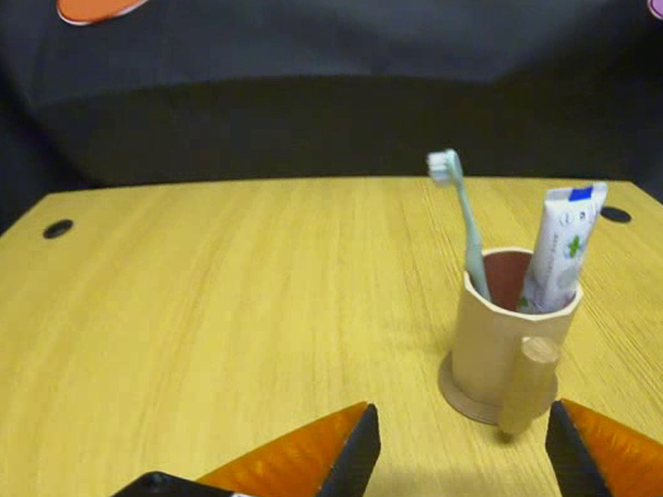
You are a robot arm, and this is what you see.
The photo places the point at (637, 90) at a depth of 18 in.
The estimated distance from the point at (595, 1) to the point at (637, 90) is 7 in.
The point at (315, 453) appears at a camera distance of 4 in.
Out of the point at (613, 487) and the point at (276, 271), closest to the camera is the point at (613, 487).
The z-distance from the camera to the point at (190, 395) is 12 in.
